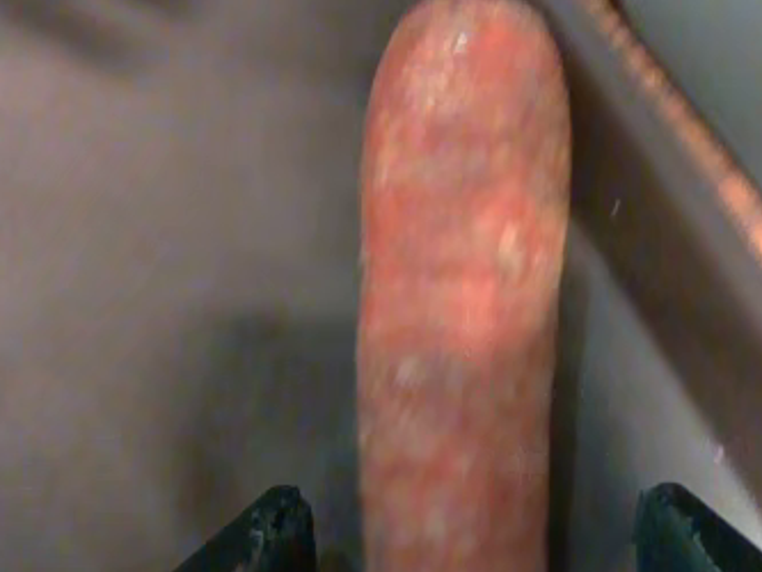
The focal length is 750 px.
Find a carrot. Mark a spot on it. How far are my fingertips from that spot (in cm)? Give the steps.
Where the fingertips would meet: pixel (460, 525), depth ≈ 9.5 cm
Carrot: pixel (465, 165), depth ≈ 8.5 cm
Forward = object depth − fingertip depth = 8.5 − 9.5 = -1.0 cm
Right of the fingertips ≈ 0.1 cm
Down from the fingertips ≈ -4.5 cm
Distance = √(forward² + right² + down²) = √((-1.0)² + 0.1² + (-4.5)²) = 4.6 cm
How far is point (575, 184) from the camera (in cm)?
11.0
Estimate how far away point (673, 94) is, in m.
0.113
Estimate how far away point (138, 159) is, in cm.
11.7
